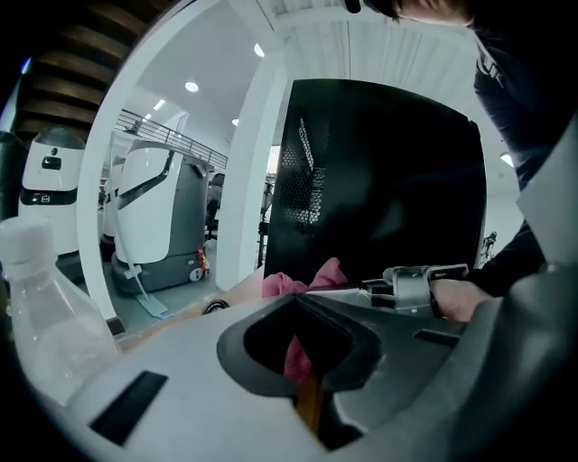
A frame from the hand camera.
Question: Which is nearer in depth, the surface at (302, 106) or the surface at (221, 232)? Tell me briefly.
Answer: Should be the surface at (302, 106).

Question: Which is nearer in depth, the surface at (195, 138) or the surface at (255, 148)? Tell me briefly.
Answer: Should be the surface at (255, 148).

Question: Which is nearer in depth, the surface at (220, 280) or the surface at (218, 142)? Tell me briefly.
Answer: Should be the surface at (220, 280).

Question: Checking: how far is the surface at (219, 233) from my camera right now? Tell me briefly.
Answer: Its depth is about 101.9 centimetres.

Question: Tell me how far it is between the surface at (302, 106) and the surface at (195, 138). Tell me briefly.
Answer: approx 793.1 centimetres

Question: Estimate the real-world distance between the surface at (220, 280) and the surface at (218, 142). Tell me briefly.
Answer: It comes to 790.3 centimetres.

